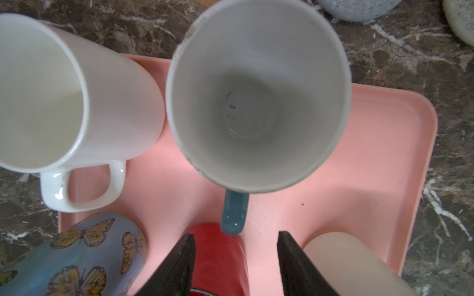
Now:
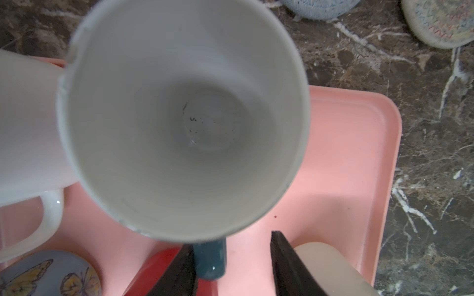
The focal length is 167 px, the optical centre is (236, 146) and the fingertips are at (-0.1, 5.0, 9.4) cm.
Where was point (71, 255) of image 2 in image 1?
[126, 218]
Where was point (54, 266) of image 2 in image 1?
[116, 224]
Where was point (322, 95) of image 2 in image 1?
[355, 92]
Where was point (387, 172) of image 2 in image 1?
[419, 171]
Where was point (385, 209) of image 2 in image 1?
[414, 209]
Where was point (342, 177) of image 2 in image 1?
[370, 173]
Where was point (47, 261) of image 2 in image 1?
[110, 219]
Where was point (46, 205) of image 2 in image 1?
[112, 172]
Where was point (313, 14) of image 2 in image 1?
[351, 17]
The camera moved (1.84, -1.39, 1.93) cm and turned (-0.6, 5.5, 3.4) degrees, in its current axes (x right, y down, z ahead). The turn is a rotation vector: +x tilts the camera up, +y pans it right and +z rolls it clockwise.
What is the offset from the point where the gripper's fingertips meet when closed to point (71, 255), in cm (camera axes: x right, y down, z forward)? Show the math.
In image 1: (126, 218)
Lens distortion: small
With the camera's turn undone = (126, 218) rotated by (0.6, -5.5, -3.4) degrees = (107, 228)
Parallax in x = 107 - 71 = 36 px
Pixels from centre = 107 - 236 = -129 px
Depth = (focal length · move right - pixels from centre · move ahead) / parallax = (167 · 1.84 - (-129) · 1.93) / 36 = (307.28 - (-248.97)) / 36 = 556.25 / 36 = 15.5 cm
Right of the camera ≈ -15.5 cm
Down from the camera ≈ 9.6 cm
Offset = (right, down, depth) - fingertips = (-15.5, 9.6, 15.5) - (-0.1, 5.0, 9.4) = (-15.4, 4.6, 6.1) cm
If I closed now, would that point be between the fingertips? no
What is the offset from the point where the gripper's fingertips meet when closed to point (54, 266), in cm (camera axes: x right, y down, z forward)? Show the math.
In image 1: (116, 224)
Lens distortion: small
With the camera's turn undone = (116, 224) rotated by (0.6, -5.5, -3.4) degrees = (96, 236)
Parallax in x = 96 - 54 = 42 px
Pixels from centre = 96 - 236 = -140 px
Depth = (focal length · move right - pixels from centre · move ahead) / parallax = (167 · 1.84 - (-140) · 1.93) / 42 = (307.28 - (-270.2)) / 42 = 577.48 / 42 = 13.7 cm
Right of the camera ≈ -15.0 cm
Down from the camera ≈ 9.2 cm
Offset = (right, down, depth) - fingertips = (-15.0, 9.2, 13.7) - (-0.1, 5.0, 9.4) = (-14.9, 4.2, 4.3) cm
If I closed now, would that point be between the fingertips? no
